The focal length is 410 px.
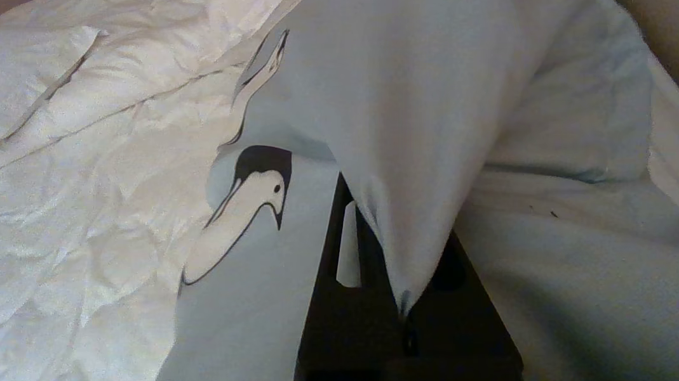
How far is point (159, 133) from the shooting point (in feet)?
3.215

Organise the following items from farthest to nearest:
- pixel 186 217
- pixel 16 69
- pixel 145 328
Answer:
pixel 16 69 → pixel 186 217 → pixel 145 328

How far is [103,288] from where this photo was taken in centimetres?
76.5

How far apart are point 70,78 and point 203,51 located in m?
0.442

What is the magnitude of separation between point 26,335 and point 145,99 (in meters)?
0.545

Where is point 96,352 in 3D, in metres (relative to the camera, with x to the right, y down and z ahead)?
(-0.394, 0.264, 0.684)

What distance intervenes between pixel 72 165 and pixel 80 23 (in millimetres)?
466

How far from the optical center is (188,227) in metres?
0.763

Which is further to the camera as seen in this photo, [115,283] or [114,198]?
[114,198]

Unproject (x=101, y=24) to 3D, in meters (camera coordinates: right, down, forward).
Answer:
(-0.676, -0.473, 1.180)

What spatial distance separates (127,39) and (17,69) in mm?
281

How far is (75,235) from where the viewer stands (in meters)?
0.883

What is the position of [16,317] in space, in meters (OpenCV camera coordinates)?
(-0.615, 0.243, 0.808)

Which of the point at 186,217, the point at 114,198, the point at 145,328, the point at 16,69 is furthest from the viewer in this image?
the point at 16,69

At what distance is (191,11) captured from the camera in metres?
1.052

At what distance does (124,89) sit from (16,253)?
434mm

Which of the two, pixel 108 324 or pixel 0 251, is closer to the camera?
pixel 108 324

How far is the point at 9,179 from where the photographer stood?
1111 mm

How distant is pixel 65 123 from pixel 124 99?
0.191m

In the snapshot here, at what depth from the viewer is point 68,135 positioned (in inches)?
42.06

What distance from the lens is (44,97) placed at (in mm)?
1064

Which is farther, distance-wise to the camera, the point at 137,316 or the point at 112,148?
the point at 112,148

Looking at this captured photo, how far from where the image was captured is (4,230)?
3.280 ft
